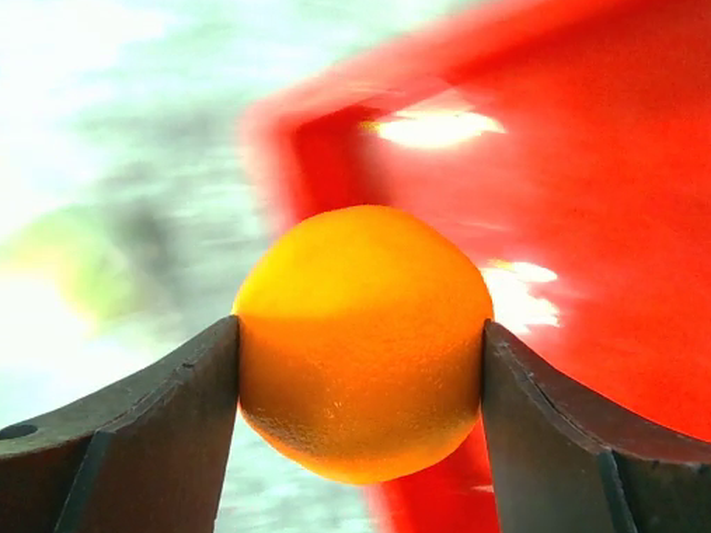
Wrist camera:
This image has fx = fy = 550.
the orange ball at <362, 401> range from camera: 12.2 cm
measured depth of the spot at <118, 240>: 45.2 cm
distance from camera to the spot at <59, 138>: 44.9 cm
